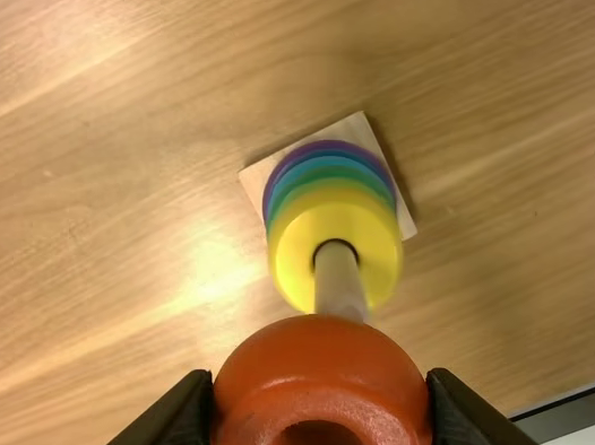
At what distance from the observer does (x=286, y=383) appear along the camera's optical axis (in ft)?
0.253

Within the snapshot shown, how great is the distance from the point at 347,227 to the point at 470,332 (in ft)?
0.647

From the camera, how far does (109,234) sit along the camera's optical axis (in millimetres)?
301

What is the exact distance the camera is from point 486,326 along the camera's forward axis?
1.005ft

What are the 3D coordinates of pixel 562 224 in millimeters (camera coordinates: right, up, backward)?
(177, -1, -288)

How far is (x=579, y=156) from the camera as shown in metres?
0.278

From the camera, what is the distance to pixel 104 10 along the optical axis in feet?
0.882

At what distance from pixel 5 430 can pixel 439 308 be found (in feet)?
1.118

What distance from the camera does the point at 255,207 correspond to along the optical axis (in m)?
0.277

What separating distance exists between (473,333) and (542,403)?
0.108 m

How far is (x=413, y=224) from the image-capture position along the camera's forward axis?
0.272m

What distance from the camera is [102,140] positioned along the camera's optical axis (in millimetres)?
287

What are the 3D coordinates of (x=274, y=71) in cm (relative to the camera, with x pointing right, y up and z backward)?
(-1.4, 9.2, -27.3)

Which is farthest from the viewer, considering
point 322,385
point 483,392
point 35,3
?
point 483,392

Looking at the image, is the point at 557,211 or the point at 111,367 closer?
the point at 557,211

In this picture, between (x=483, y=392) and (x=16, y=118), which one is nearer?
(x=16, y=118)

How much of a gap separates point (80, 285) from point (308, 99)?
0.657 ft

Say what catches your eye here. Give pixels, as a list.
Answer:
- peg (341, 282)
- orange ring (321, 363)
